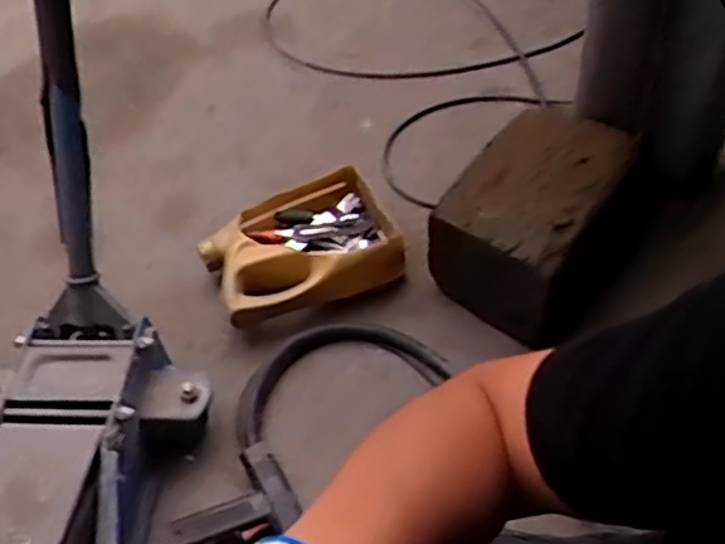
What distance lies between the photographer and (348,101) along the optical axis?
1539 mm

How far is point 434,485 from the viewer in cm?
35.0

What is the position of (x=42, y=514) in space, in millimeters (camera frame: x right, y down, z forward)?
(-354, 268, 858)

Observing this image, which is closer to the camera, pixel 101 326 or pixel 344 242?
pixel 101 326

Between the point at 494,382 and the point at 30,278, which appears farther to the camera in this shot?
the point at 30,278

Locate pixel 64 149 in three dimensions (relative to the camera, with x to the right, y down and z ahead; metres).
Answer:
(-0.379, -0.156, 0.988)

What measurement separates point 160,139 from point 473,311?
2.398 ft

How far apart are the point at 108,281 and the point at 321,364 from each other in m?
0.414

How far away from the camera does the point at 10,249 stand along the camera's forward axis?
1349mm

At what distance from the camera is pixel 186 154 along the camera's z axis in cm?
152.9

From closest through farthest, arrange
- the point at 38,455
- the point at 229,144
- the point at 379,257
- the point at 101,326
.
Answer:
the point at 38,455 < the point at 101,326 < the point at 379,257 < the point at 229,144

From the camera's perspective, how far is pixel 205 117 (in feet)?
5.042

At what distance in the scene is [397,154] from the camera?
4.581ft

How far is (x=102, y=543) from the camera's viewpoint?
0.860m

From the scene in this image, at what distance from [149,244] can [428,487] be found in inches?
42.07

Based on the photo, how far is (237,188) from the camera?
146.3 centimetres

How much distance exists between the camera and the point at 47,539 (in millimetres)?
833

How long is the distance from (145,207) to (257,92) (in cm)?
37.0

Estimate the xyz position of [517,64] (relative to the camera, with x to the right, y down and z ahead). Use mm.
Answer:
(311, -415, 1555)

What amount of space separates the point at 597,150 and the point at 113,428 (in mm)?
770

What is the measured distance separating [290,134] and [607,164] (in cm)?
63.2

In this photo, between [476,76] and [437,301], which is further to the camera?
[476,76]

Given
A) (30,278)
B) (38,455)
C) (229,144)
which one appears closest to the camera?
(38,455)
